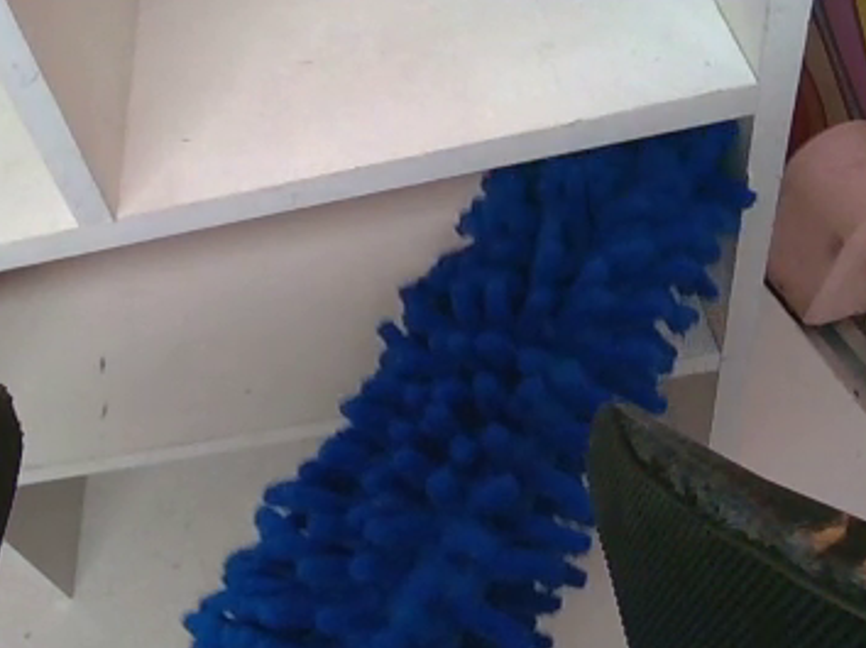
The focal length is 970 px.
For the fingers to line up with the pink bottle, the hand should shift 25 cm to the right.
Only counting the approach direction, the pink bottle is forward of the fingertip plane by 23 cm.
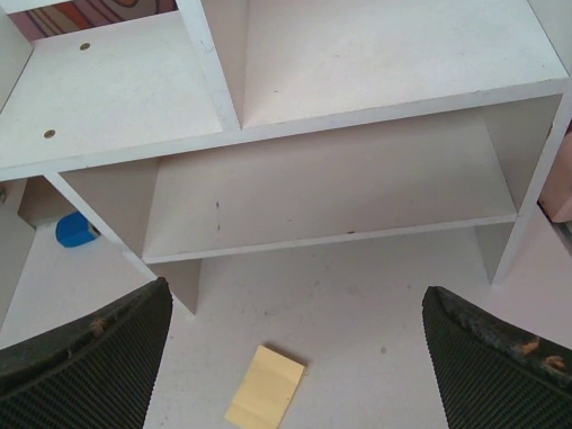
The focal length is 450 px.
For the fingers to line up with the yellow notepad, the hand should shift 3 cm to the left.
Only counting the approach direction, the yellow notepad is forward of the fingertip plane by 7 cm.
